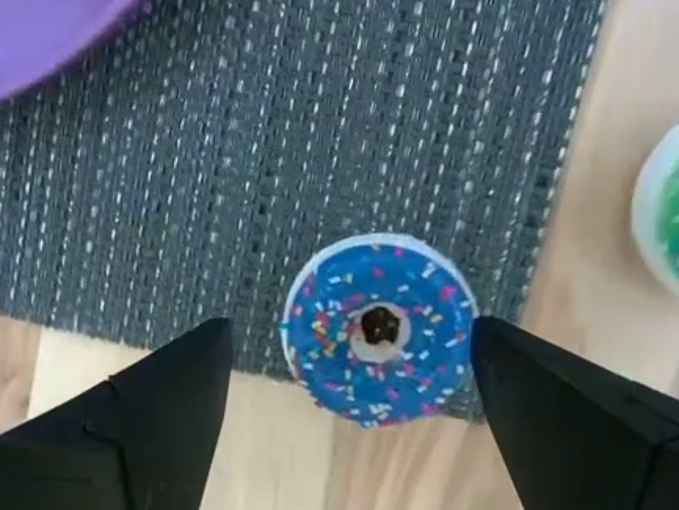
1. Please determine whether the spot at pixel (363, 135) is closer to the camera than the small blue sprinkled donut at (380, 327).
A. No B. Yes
A
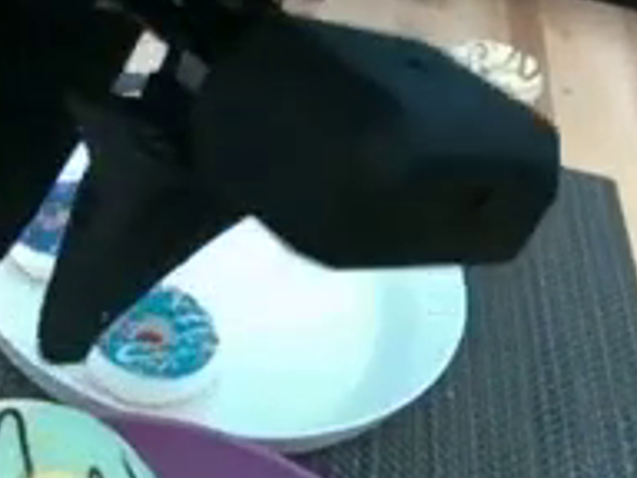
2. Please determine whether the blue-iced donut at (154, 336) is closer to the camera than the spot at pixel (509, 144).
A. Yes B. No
B
